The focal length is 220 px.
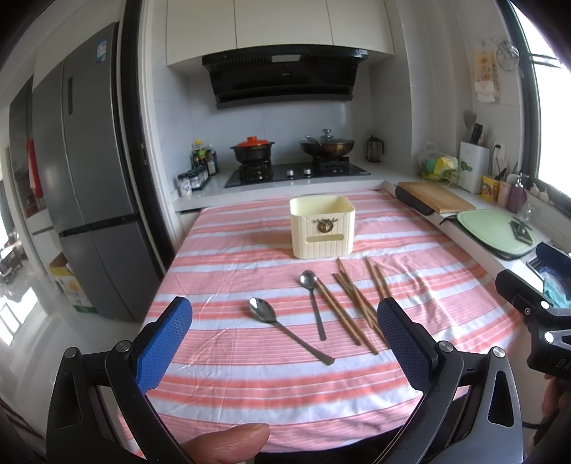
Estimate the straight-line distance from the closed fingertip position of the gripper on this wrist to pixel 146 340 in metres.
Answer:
0.08

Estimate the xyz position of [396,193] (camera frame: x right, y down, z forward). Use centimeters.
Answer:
(49.1, -18.4, 85.8)

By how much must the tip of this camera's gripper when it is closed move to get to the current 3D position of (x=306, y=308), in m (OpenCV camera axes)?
(0.047, 0.108, 0.290)

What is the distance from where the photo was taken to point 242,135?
1343mm

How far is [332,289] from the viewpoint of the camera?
1.509ft

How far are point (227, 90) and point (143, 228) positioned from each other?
904mm

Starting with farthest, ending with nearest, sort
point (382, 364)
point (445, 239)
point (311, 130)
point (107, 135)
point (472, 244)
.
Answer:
1. point (311, 130)
2. point (107, 135)
3. point (445, 239)
4. point (472, 244)
5. point (382, 364)

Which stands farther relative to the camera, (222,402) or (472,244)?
(472,244)

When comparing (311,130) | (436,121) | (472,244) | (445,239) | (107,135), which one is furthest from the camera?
(311,130)

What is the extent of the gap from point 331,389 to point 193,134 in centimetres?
151.2

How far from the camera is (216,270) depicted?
550 mm

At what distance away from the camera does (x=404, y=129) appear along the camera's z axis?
1000 millimetres

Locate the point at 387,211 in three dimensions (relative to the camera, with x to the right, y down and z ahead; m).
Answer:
(0.393, -0.093, 0.769)

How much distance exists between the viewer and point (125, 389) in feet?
0.14

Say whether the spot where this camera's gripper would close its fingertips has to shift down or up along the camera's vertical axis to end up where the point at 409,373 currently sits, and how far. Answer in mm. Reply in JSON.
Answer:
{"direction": "down", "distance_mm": 22}

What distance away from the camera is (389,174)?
106.0 centimetres

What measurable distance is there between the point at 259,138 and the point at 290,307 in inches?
49.00

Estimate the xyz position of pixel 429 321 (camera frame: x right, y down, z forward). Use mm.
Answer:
(285, 166, 339)

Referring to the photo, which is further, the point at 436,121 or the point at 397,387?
the point at 436,121

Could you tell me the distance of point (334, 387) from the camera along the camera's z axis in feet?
0.86

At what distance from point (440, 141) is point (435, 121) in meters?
0.13

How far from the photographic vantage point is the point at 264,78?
103.6 centimetres

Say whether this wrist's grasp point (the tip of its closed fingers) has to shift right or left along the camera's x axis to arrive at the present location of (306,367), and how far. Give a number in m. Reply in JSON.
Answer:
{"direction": "right", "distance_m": 0.037}

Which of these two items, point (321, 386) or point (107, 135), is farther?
point (107, 135)

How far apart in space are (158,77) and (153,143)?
0.36 meters

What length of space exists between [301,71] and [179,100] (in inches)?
28.81

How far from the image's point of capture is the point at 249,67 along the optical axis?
96.4 centimetres
